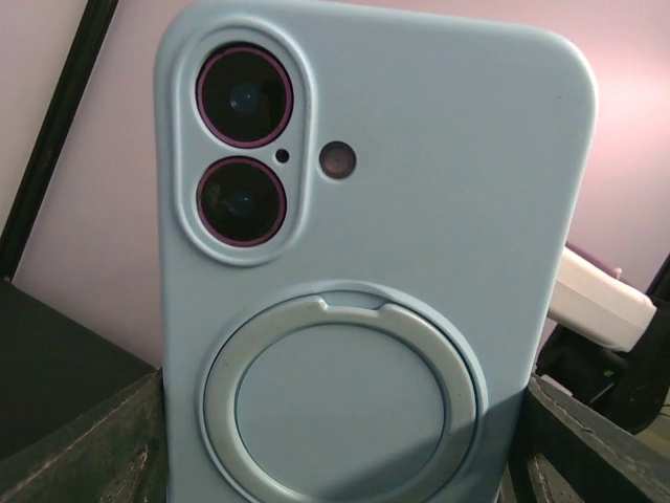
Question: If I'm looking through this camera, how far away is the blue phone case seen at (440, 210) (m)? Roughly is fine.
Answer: Approx. 0.08 m.

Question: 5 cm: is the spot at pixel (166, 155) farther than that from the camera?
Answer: Yes.

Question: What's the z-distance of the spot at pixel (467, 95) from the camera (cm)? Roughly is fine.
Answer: Approx. 7 cm.

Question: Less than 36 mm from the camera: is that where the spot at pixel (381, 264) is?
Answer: No.

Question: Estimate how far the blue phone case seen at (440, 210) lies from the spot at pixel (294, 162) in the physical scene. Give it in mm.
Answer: Approx. 28 mm.

